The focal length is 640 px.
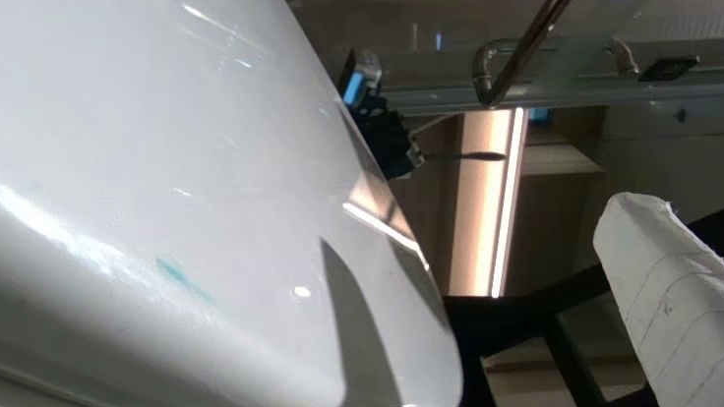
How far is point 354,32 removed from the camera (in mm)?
1668

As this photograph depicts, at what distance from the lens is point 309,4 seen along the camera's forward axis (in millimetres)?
1619

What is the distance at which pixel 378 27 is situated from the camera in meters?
1.67

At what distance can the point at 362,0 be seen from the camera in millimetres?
1634

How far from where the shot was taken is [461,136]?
5.336 ft

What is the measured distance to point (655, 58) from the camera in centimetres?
106.1
